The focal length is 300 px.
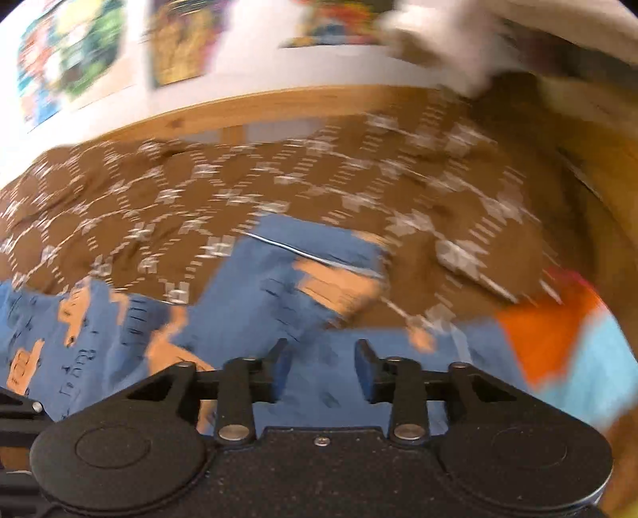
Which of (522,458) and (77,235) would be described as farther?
(77,235)

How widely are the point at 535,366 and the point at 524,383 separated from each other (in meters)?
0.021

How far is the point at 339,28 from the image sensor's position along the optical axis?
40.5cm

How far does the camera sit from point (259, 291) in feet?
0.758

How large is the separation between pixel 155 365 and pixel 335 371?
5.14 inches

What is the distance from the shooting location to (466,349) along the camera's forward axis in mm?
178

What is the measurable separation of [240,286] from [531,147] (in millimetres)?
344

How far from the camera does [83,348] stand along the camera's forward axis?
22.7 centimetres

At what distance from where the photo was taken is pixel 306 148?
41.5cm

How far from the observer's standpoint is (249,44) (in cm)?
42.0

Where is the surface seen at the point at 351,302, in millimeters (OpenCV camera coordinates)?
(22, 22, 235)

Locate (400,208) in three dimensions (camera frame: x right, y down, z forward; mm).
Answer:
(72, -61, 267)

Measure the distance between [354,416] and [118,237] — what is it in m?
0.357

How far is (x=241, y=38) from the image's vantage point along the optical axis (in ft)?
1.352

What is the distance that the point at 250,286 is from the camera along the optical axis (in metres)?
0.232

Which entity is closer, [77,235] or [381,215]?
[381,215]

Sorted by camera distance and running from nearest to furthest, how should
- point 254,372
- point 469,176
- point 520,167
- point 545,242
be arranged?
1. point 254,372
2. point 545,242
3. point 520,167
4. point 469,176

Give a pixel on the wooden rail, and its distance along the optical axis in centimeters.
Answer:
(279, 104), 43.9 centimeters
